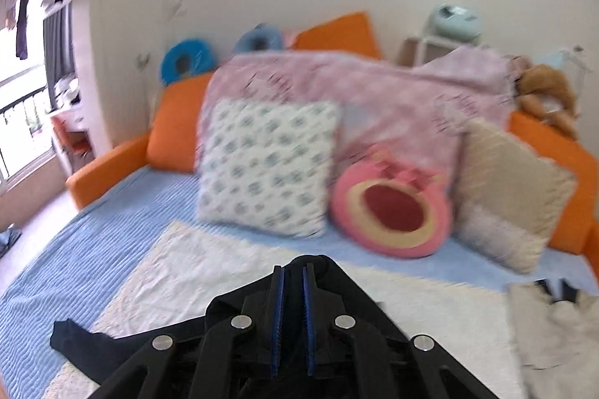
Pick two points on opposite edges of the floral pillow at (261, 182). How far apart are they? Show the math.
Real span ≈ 38.1 cm
Edge pixels: (255, 229), (273, 101)
Span in pixels = √((273 − 255)² + (229 − 101)²) = 129 px
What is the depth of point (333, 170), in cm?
75.3
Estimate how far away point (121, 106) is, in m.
1.080
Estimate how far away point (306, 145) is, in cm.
69.0
